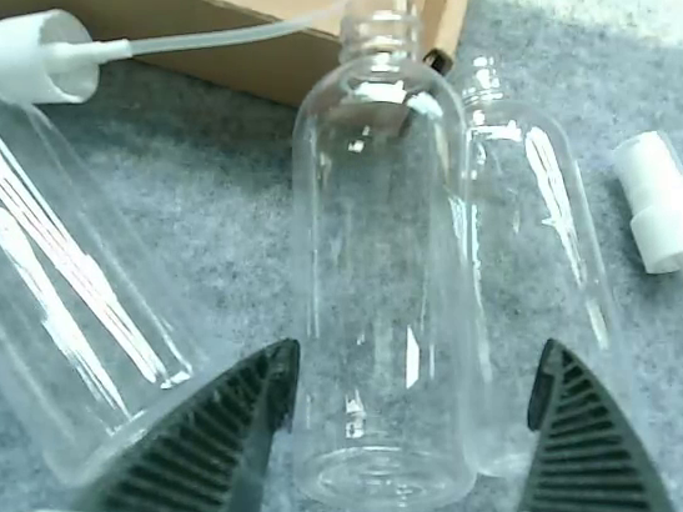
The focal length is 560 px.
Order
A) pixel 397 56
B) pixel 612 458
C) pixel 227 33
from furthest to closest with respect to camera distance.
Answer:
pixel 227 33
pixel 397 56
pixel 612 458

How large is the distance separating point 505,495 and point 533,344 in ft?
0.13

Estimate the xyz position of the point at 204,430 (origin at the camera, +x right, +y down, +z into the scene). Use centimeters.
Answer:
(-2.3, 2.9, 9.4)

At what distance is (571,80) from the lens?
0.18 meters

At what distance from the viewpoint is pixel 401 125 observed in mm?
125

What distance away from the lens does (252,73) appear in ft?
0.55

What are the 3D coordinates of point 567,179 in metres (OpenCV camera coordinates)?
(0.069, -0.023, 0.170)

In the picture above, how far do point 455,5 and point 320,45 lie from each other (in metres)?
0.04

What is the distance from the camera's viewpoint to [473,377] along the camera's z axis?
5.88 inches

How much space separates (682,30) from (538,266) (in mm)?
105

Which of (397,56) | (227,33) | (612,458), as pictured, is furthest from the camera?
(227,33)

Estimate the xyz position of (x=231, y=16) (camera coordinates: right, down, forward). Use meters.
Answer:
(-0.031, -0.068, 0.160)

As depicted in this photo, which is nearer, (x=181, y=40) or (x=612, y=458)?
(x=612, y=458)

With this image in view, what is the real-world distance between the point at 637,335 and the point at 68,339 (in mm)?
152

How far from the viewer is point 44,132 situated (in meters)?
0.15

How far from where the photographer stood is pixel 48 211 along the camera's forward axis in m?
0.15

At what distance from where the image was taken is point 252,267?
150 millimetres

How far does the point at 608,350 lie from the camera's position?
15.7 cm

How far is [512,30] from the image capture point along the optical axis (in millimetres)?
185

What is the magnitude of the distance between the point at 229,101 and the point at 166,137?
0.072 feet

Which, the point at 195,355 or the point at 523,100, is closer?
the point at 195,355

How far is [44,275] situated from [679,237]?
17.2cm

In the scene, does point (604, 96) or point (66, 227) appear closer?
point (66, 227)
